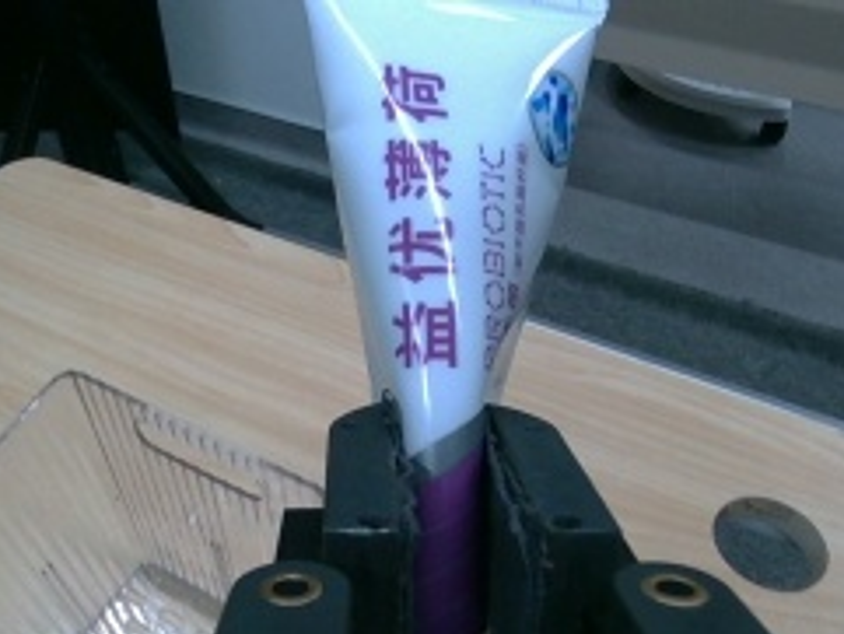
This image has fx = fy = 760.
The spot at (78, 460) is 85 mm above the table.
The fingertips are 213 mm off the table.
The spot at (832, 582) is 0 mm above the table.
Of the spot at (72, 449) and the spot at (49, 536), the spot at (72, 449) is higher.
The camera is 304 mm above the table.
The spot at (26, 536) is 73 mm above the table.
